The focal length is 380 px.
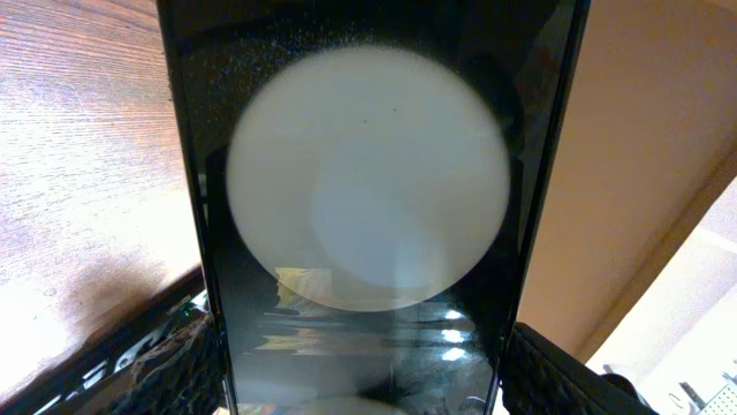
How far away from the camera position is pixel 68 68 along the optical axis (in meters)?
0.220

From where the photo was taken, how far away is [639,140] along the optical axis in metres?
0.784

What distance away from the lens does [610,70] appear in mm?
767

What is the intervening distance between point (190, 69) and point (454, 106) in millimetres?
50

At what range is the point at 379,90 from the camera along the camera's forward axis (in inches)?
2.77

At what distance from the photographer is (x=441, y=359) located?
96 mm

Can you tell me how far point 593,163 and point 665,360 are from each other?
283.7cm

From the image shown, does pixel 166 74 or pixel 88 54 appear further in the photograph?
pixel 166 74

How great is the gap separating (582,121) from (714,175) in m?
0.290

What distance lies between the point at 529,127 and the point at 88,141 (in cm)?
29.3

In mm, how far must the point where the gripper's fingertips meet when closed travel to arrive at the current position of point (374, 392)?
17

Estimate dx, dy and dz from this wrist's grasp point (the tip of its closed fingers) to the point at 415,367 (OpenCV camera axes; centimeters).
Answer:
(1.3, 0.8, 0.2)

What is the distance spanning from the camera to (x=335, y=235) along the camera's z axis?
0.266 feet

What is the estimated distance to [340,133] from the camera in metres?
0.073

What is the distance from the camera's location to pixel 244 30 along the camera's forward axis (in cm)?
6.7

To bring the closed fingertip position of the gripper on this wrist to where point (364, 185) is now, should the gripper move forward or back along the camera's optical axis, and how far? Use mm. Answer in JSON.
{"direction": "back", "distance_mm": 18}

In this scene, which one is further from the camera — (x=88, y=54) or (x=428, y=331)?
(x=88, y=54)

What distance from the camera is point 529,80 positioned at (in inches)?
2.72

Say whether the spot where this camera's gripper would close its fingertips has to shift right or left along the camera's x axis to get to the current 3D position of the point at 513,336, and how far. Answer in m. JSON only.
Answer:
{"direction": "right", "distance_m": 0.036}

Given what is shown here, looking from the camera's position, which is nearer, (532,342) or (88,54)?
(532,342)

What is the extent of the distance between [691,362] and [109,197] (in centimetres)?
365.8

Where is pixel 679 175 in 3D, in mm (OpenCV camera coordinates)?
(659, -69, 785)

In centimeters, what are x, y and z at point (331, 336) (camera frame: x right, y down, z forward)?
(-1.0, 3.2, 9.3)

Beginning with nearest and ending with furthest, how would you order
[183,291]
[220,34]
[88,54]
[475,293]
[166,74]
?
[220,34], [475,293], [88,54], [166,74], [183,291]

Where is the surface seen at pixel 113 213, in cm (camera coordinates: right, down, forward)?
(-21.7, 0.5, 31.3)

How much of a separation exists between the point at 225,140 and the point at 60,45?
21.6 cm

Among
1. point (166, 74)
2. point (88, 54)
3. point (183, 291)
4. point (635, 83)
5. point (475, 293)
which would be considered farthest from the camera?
point (635, 83)
